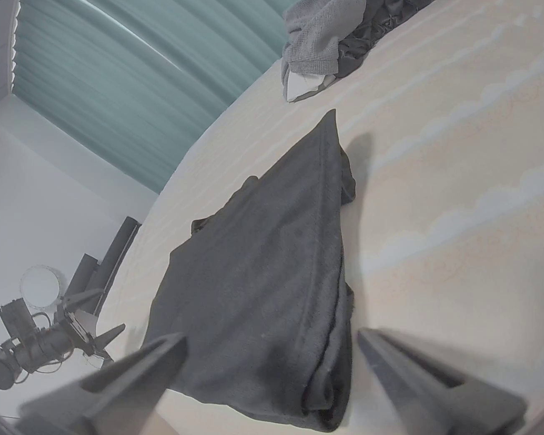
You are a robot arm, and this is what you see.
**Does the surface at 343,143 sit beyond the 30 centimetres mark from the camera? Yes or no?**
No

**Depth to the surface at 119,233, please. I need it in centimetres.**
Approx. 216.9 centimetres

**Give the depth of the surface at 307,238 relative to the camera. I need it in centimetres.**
Approx. 14.4 centimetres

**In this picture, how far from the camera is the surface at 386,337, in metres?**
Approx. 0.085 metres

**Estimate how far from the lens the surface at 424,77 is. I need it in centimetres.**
Approx. 16.2 centimetres

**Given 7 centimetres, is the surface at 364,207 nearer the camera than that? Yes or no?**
No

